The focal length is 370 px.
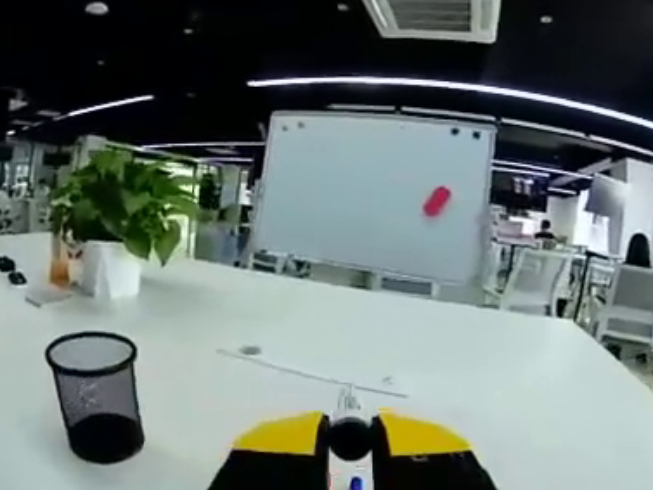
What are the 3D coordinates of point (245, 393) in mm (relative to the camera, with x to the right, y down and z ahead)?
(-102, 185, 421)

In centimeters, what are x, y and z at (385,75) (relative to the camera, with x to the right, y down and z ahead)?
(65.3, -191.5, 376.0)

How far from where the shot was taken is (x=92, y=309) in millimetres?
616

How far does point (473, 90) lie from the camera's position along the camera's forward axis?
371.6 centimetres

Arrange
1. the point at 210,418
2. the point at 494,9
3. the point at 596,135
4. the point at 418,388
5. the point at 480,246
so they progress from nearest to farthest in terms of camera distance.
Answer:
1. the point at 210,418
2. the point at 418,388
3. the point at 480,246
4. the point at 494,9
5. the point at 596,135

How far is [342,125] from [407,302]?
0.755 meters

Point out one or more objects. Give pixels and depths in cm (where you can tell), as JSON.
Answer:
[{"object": "black mesh pen holder", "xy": [97, 395]}, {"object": "paper sheet", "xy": [310, 366], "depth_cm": 52.4}, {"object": "potted plant", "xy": [111, 210], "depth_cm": 63.5}]

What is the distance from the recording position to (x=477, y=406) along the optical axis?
424 millimetres

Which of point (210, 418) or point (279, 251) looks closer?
point (210, 418)

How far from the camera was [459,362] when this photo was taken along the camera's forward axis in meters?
0.576

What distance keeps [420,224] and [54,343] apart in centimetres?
119.0

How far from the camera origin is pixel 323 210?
1405mm

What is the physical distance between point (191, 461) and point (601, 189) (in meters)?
3.583

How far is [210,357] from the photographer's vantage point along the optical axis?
1.681ft

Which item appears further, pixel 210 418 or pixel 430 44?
pixel 430 44

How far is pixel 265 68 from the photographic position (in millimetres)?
3858

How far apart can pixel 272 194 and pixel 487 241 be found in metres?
0.853

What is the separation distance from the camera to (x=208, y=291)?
88.1cm
